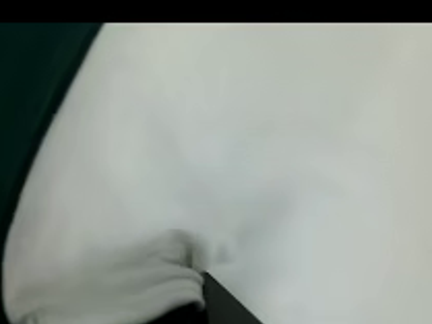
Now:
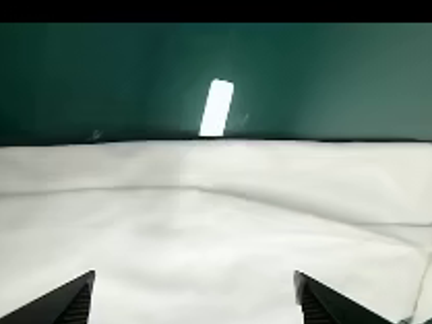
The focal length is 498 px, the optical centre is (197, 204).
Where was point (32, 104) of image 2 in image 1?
out of view
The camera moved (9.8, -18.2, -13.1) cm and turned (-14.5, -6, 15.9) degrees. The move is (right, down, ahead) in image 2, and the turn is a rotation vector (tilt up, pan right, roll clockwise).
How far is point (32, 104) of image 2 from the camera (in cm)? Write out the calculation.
Same point in image 1: out of view, so can't triangulate
Estimated depth ≈ 22.0 cm
